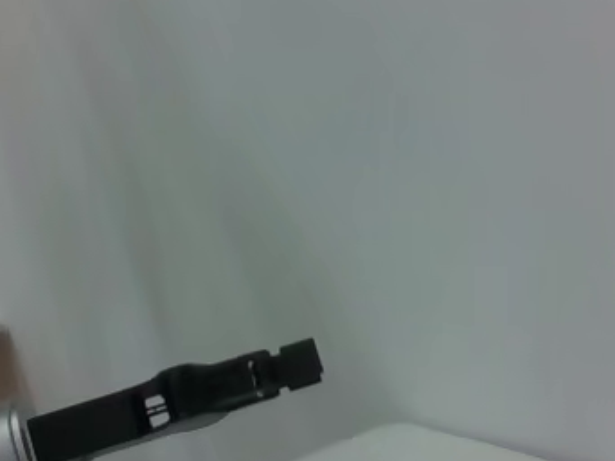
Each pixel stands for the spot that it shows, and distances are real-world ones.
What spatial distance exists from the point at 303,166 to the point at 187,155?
21.8 cm

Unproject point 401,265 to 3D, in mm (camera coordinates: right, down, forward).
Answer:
(75, 28, 864)

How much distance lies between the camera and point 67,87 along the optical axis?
1.35 meters

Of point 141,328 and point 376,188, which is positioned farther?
point 141,328

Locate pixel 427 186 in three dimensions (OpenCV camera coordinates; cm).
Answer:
(8.7, -3.2, 80.7)

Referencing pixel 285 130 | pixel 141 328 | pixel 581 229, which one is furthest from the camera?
pixel 141 328

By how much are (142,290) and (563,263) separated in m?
0.73

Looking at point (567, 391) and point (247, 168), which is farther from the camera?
point (247, 168)

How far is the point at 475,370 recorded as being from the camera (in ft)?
2.71

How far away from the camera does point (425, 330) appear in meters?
0.86

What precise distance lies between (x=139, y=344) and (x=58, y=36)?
402 mm

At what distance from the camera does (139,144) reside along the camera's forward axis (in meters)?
1.22

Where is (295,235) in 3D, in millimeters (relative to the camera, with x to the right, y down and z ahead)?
(-11, 4, 988)

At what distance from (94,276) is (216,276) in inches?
14.94

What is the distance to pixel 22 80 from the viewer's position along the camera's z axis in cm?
148.5

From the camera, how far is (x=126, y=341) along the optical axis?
4.758 ft

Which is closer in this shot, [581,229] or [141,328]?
[581,229]

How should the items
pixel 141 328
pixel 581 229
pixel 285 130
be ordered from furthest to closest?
pixel 141 328 → pixel 285 130 → pixel 581 229

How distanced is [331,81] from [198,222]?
0.33 metres

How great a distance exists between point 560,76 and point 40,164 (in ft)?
3.29

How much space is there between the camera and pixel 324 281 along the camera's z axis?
970 mm

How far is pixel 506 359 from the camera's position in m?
0.79

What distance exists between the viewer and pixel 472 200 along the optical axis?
0.77 meters
